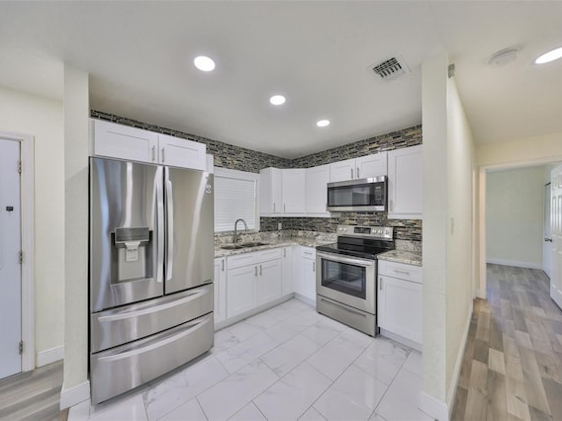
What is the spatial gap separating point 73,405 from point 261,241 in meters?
2.66

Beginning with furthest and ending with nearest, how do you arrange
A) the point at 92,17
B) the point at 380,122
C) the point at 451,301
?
1. the point at 380,122
2. the point at 451,301
3. the point at 92,17

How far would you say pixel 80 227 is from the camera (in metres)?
1.49

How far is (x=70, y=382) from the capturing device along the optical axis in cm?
147

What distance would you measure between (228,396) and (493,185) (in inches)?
289

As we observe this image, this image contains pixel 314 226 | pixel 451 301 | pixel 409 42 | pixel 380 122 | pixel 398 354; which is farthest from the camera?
pixel 314 226

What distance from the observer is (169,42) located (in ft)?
4.30

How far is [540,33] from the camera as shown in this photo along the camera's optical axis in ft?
4.55

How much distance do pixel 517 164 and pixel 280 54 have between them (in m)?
3.97

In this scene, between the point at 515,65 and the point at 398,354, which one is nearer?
the point at 515,65

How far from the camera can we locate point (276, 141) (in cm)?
330

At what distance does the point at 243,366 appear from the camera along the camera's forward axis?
198 centimetres

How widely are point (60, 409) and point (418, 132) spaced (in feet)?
13.8

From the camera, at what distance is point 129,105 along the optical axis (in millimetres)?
2060

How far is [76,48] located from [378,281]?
10.5 ft

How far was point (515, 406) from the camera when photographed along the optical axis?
1.70 m

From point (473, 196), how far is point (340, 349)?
3133 millimetres

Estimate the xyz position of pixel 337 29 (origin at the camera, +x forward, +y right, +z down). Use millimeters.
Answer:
(1281, 316, -1032)

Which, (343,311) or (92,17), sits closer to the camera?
(92,17)

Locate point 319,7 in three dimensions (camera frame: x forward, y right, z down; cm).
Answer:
(114, 19, -103)

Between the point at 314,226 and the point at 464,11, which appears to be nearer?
the point at 464,11

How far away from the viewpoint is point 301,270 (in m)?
3.40

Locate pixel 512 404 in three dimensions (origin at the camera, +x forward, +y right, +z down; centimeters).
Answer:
(171, 165, 140)
